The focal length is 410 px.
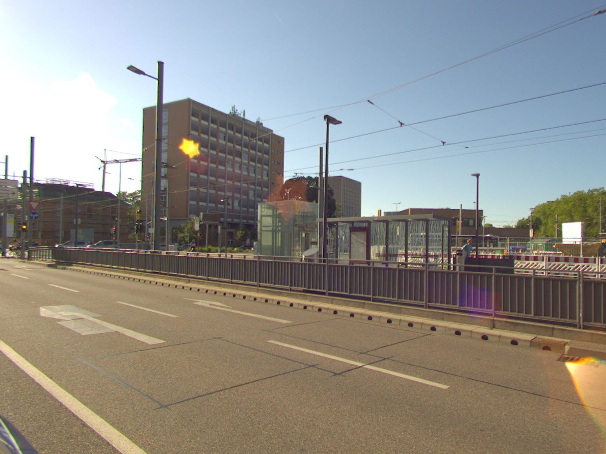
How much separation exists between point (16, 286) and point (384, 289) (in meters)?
13.5

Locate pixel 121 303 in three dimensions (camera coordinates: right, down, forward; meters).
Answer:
(-4.83, 1.99, 11.19)

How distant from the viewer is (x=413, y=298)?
862 cm

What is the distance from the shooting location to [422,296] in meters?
8.53

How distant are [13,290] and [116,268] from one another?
634cm

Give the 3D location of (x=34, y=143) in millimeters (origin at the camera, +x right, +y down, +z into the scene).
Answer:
(-20223, -6122, 32236)

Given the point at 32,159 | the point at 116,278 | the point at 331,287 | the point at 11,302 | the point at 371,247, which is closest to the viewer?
the point at 331,287

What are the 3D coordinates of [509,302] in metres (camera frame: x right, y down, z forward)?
(3.82, 1.35, 7.23)

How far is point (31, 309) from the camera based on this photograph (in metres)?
9.84

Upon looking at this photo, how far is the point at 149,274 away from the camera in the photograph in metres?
17.7

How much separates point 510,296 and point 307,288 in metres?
5.24

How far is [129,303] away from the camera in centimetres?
1131

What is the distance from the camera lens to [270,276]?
12087mm

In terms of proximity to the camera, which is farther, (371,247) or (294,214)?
(294,214)

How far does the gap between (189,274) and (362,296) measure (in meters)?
7.94

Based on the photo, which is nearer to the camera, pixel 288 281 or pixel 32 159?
pixel 288 281

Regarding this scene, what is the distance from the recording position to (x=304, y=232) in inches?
1136

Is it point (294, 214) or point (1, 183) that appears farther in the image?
point (1, 183)

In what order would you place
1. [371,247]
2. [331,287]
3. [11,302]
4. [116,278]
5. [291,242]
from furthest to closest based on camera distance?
[291,242] → [371,247] → [116,278] → [11,302] → [331,287]

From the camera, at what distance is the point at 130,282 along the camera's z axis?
17.4 metres

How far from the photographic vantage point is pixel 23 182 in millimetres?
34422

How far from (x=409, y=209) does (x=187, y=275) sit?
5683 cm

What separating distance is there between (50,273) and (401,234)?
1877 cm
